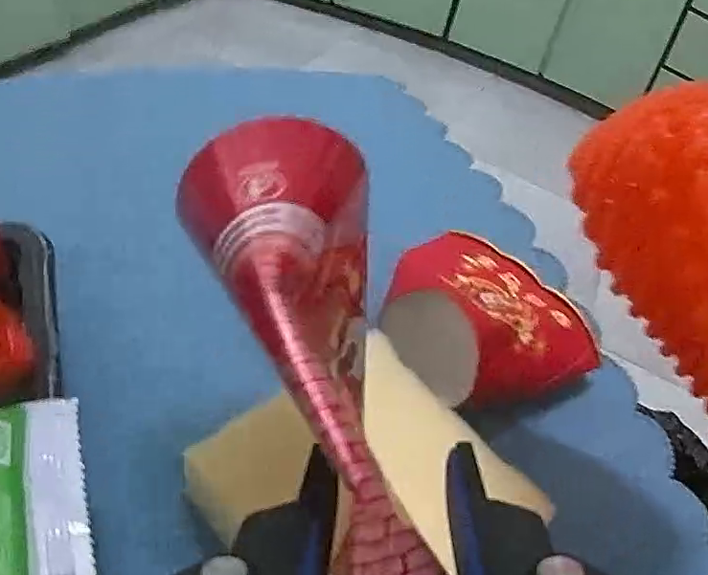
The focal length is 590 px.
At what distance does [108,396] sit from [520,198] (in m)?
1.313

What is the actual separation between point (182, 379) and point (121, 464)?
0.146 feet

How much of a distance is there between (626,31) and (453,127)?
0.752 metres

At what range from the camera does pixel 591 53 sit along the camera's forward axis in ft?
5.898

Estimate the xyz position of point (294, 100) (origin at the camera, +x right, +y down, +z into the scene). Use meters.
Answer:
(-0.043, -0.134, 0.406)

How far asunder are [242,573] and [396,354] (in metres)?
0.141

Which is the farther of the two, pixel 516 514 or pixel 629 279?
pixel 629 279

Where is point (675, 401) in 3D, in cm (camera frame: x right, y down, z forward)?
(61.2, 21.2, 99.0)

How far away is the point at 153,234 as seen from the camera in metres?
0.282

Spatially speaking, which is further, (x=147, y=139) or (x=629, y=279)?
(x=147, y=139)

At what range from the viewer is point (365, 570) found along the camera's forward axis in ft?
0.292

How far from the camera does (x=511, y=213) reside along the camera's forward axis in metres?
0.337

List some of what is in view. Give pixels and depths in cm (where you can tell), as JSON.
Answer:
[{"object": "red drink can", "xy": [283, 209]}, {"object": "yellow sponge", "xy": [245, 467], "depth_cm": 16.6}, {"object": "red paper cup", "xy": [492, 316], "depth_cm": 21.8}, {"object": "blue table mat", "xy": [82, 142], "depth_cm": 33.2}, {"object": "black tray", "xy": [44, 287], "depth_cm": 19.7}]

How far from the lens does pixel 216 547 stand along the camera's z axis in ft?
0.585

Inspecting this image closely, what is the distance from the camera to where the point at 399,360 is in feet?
0.735

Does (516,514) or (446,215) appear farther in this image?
(446,215)

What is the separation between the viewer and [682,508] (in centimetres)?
21.4

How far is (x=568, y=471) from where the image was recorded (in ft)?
0.729
